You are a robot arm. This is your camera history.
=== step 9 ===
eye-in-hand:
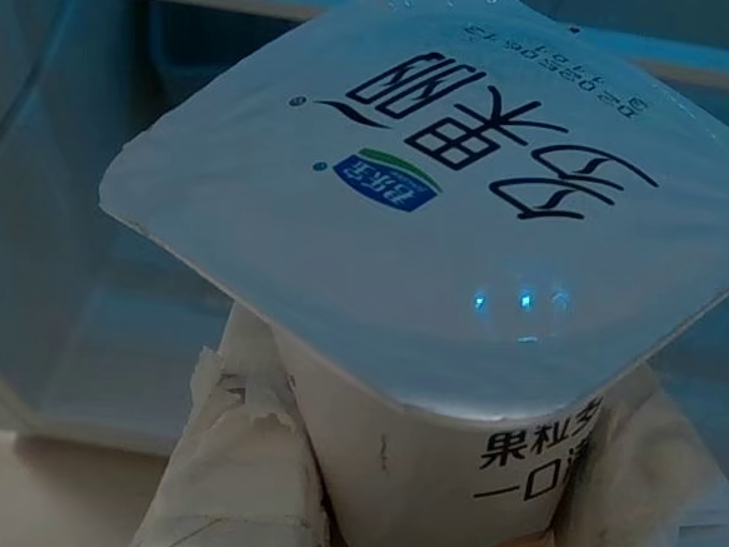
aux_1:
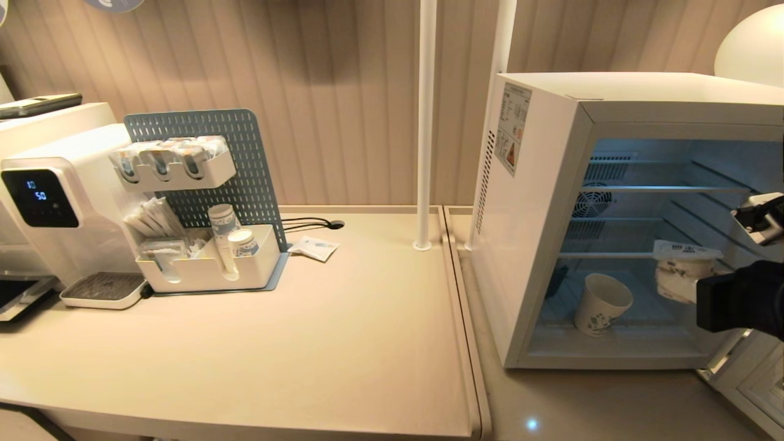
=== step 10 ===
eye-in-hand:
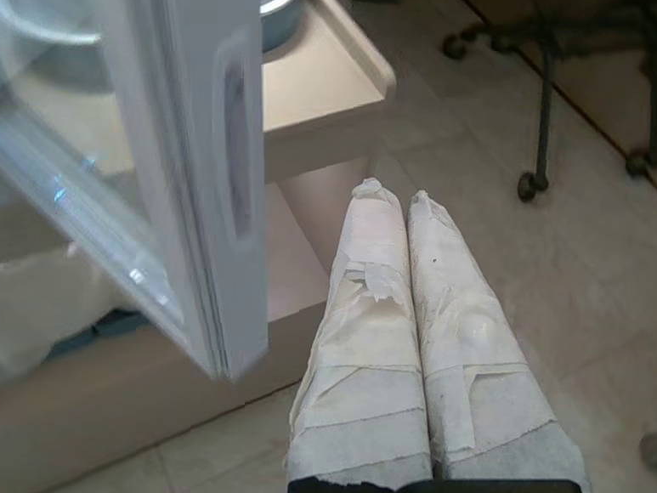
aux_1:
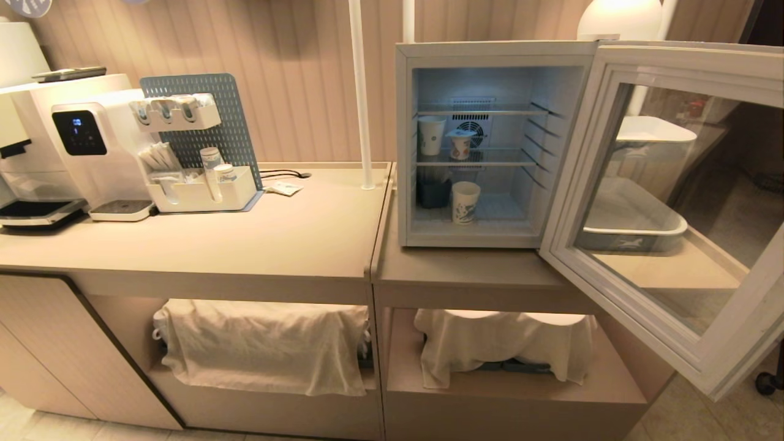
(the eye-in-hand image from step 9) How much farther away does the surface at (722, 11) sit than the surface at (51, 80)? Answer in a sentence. The depth of the surface at (722, 11) exceeds that of the surface at (51, 80) by 0.097 meters.
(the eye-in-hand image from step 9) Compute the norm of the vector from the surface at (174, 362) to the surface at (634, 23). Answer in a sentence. The distance from the surface at (174, 362) to the surface at (634, 23) is 0.257 meters.
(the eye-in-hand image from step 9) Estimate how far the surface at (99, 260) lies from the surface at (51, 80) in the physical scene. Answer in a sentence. The surface at (51, 80) and the surface at (99, 260) are 0.095 meters apart.
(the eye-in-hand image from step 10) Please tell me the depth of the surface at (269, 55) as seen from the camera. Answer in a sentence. The distance between the lens and the surface at (269, 55) is 0.695 meters.
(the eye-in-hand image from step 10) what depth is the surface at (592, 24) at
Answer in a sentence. Looking through the camera, the surface at (592, 24) is about 1.459 meters away.
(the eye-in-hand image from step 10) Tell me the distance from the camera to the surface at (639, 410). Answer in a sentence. From the lens, the surface at (639, 410) is about 1.463 meters away.
